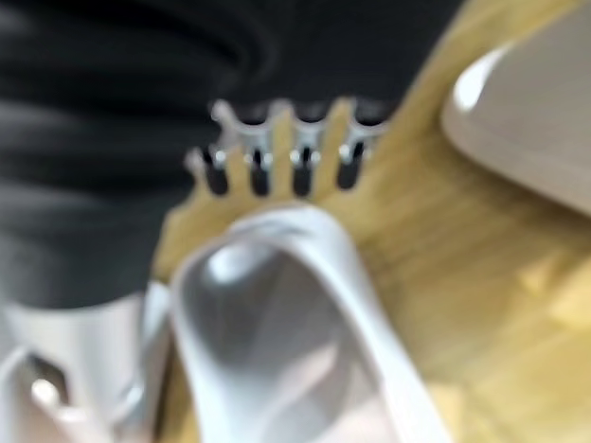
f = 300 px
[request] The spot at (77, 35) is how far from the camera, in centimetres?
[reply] About 4.5 centimetres.
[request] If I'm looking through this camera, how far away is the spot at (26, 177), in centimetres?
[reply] About 5.8 centimetres.
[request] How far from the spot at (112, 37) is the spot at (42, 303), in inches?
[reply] About 2.7 inches.
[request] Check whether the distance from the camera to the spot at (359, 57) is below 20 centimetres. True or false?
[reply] True.
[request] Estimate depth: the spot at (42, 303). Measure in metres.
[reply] About 0.075 metres.
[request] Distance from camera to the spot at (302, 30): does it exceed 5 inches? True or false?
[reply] False.
